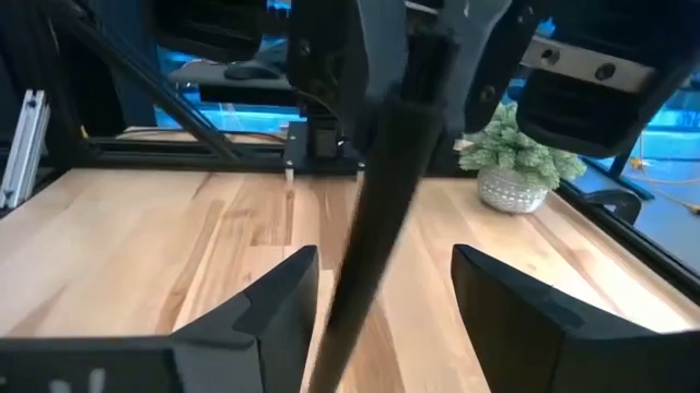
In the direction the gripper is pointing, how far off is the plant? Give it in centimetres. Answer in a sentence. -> The plant is 33.2 centimetres ahead.
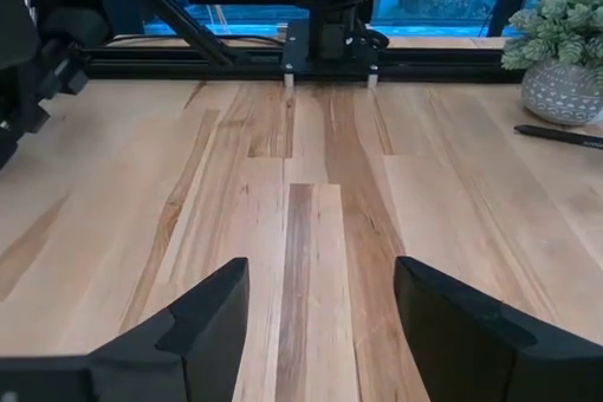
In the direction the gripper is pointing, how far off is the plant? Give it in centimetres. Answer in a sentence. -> The plant is 27.5 centimetres ahead.
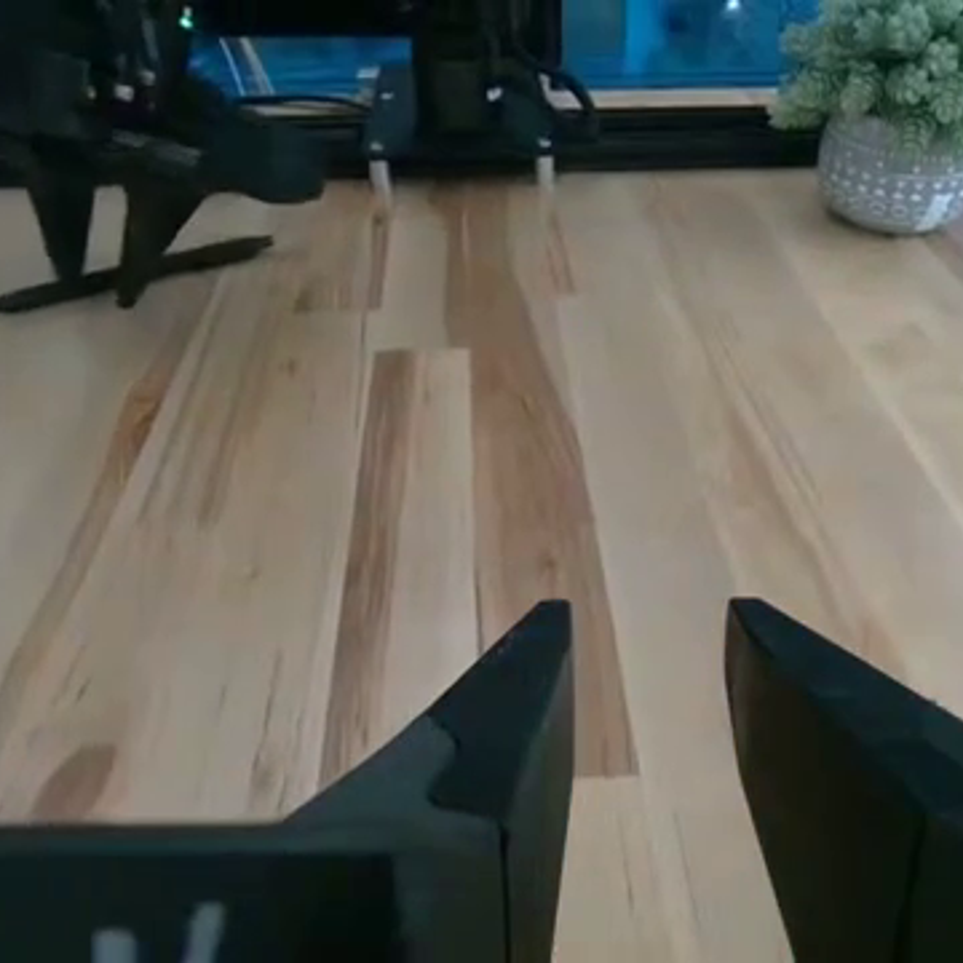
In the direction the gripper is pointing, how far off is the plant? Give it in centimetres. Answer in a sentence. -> The plant is 37.8 centimetres ahead.
